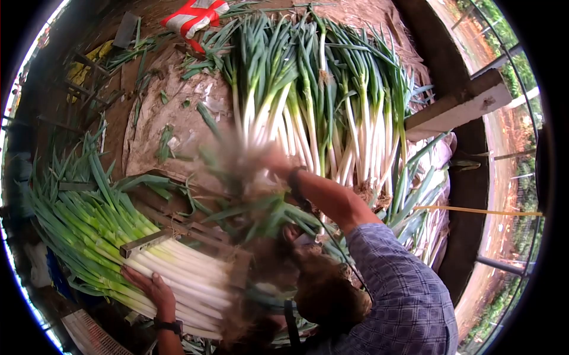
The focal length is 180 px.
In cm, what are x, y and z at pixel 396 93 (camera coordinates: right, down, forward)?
(49.9, -30.8, 55.7)

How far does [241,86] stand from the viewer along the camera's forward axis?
0.710 m

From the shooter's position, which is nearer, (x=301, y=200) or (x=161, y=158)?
(x=301, y=200)

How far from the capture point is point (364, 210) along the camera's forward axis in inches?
11.98

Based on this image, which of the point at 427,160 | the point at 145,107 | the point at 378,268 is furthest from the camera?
the point at 145,107

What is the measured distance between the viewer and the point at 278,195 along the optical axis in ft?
2.052

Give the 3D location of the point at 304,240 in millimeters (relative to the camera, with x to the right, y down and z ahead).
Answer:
(115, 255, 623)

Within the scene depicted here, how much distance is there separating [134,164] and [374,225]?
90.6cm

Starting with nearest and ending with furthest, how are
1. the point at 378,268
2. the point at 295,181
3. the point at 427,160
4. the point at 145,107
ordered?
the point at 378,268
the point at 295,181
the point at 427,160
the point at 145,107

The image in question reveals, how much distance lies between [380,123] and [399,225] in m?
0.399

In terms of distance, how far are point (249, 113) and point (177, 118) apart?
0.373 m

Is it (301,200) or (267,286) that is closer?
(301,200)

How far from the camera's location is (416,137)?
0.567 meters

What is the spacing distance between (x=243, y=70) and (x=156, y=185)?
0.633 metres

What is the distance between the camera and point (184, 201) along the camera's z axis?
0.718 meters

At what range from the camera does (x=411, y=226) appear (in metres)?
0.621

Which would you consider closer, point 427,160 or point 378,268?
point 378,268

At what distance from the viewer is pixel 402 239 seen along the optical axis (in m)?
0.600

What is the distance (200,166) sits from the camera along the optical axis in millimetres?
709

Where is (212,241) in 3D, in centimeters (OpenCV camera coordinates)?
(-19.0, 22.3, 51.7)

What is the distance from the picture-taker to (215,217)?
68.5 cm

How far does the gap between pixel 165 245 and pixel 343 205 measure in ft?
1.624

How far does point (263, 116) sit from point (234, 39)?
550 millimetres
